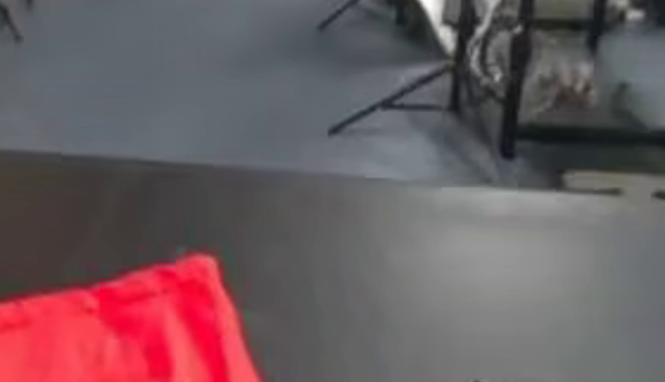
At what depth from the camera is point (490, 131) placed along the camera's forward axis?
241.7 cm

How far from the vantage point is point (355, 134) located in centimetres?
241.1

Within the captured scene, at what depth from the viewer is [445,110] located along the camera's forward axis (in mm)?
2539

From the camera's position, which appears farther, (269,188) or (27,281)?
(269,188)

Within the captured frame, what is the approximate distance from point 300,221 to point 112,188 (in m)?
0.115

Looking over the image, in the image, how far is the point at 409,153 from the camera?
2292mm

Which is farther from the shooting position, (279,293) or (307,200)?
(307,200)

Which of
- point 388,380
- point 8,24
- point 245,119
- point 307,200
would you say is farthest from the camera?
point 8,24

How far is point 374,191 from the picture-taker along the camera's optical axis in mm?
449

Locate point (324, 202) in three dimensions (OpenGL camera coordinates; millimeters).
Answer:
(-5, -7, -435)

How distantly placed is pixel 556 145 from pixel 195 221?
205.6 cm

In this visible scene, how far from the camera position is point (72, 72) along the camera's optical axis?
9.396ft

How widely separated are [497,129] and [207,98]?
3.163ft

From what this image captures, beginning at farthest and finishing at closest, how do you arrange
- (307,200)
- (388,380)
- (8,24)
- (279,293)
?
(8,24) > (307,200) > (279,293) > (388,380)

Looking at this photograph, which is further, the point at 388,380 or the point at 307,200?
the point at 307,200

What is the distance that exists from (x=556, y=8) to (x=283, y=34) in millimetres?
1167

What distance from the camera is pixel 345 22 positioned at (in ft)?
11.118

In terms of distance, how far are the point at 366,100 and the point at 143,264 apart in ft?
7.507

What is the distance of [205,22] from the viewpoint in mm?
3381

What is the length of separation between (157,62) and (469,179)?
1379 mm

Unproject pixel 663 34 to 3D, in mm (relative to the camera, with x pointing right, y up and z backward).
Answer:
(1345, 635, -3268)

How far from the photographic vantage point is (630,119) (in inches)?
98.97

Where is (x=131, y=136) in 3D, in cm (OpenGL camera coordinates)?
(-62.1, 16.7, -239.5)
